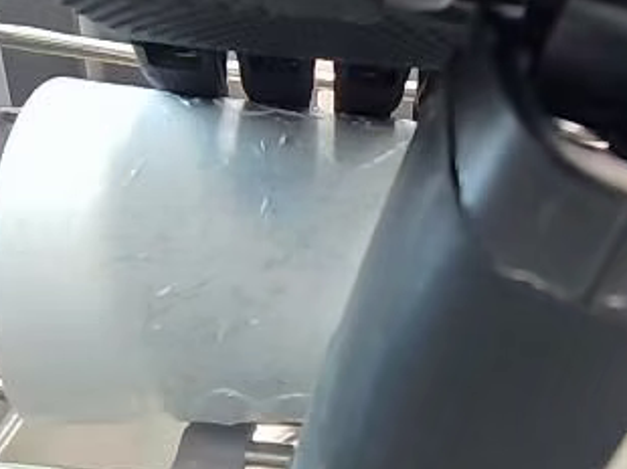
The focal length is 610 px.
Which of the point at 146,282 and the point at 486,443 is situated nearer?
the point at 486,443

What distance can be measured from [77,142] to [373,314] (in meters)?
0.073

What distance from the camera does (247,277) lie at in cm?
10.5

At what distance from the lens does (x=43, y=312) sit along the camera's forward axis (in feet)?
0.352

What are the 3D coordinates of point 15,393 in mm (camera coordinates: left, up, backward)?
(51, -27, -116)

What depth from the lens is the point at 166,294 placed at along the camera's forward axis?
0.106 meters

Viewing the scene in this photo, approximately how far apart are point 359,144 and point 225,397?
5.0cm

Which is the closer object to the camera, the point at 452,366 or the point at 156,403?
the point at 452,366

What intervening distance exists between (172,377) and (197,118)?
0.149ft

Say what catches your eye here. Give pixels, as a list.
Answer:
- white cup [148, 279]

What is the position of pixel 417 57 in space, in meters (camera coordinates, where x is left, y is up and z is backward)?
(-0.013, 0.023, -0.078)

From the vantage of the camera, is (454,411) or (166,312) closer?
(454,411)

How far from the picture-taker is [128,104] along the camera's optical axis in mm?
116

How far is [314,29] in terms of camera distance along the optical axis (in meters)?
0.074

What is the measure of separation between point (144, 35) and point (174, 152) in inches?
1.25

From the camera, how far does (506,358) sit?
0.056 meters

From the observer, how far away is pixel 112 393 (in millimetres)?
111

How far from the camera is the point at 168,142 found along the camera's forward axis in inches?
4.39
